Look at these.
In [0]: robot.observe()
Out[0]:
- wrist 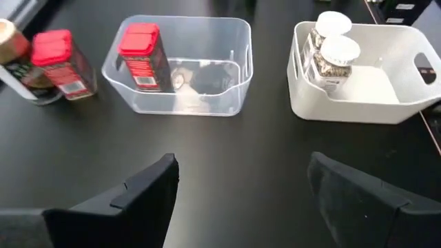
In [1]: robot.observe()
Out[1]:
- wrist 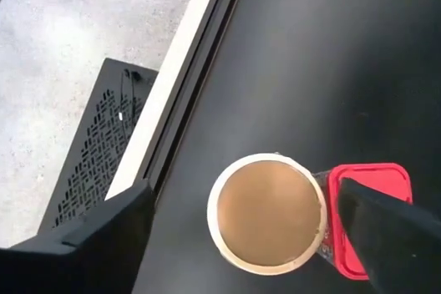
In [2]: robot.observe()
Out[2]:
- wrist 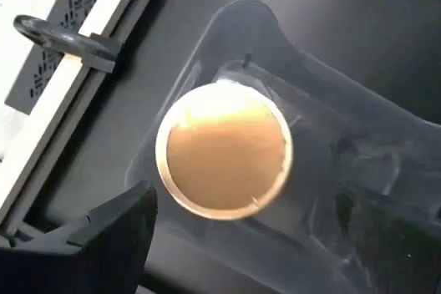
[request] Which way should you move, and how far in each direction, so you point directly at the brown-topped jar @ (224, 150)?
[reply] left: 0.8 centimetres and up: 1.3 centimetres
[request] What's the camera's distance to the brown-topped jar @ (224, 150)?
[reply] 11.7 centimetres
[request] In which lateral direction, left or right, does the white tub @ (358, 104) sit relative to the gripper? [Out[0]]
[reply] right
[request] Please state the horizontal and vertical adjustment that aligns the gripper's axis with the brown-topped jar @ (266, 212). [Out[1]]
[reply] right: 1.0 centimetres and down: 1.1 centimetres
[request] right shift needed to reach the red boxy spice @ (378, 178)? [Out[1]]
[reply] yes
